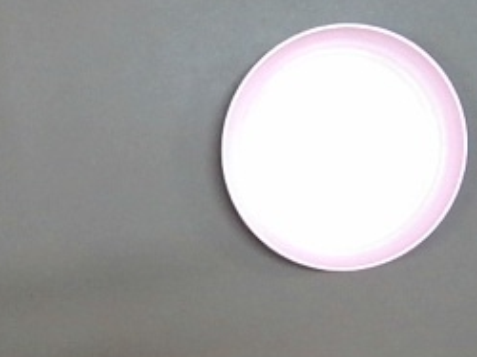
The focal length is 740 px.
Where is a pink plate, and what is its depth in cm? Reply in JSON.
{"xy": [346, 126], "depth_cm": 59.8}
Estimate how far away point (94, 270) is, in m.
0.628
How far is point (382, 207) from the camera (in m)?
0.604
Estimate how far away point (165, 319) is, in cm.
63.3
